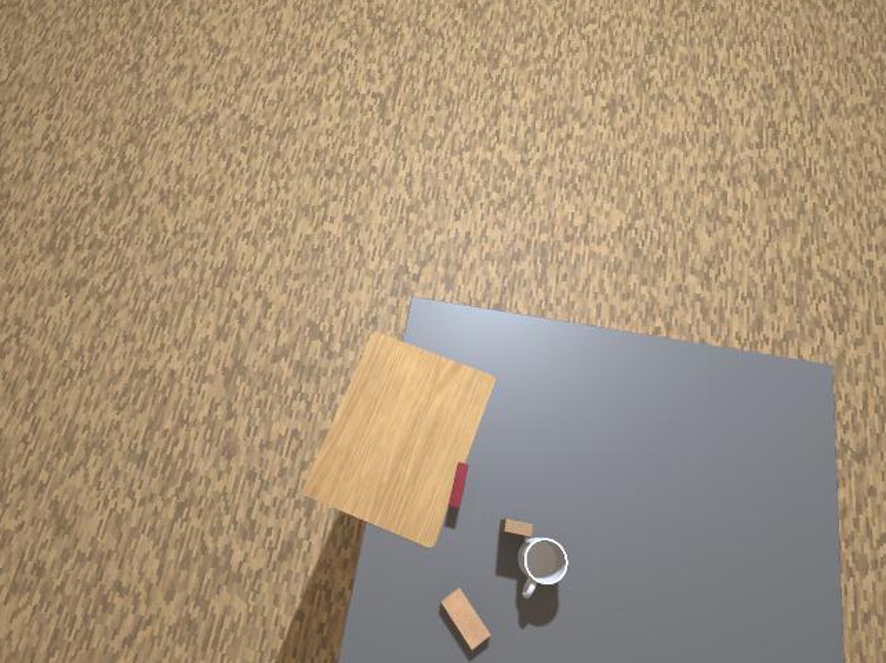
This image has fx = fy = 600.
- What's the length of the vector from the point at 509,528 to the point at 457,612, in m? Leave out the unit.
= 0.180
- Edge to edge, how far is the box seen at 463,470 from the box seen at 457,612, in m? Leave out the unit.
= 0.135
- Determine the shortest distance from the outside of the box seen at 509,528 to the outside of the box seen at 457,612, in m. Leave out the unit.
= 0.122
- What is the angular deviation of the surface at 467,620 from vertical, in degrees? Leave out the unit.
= 90
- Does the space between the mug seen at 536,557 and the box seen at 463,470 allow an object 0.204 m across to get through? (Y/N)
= N
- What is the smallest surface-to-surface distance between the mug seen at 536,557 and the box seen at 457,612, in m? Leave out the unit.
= 0.085
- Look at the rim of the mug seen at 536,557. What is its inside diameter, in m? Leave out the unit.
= 0.067
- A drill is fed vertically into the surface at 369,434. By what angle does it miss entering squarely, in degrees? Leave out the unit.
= 0
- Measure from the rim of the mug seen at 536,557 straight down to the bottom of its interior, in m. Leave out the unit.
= 0.083
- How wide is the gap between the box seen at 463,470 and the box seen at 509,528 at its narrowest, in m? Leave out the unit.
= 0.082
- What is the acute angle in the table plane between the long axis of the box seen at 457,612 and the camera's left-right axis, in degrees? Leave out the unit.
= 54
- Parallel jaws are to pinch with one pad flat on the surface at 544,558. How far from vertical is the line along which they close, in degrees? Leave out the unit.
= 0
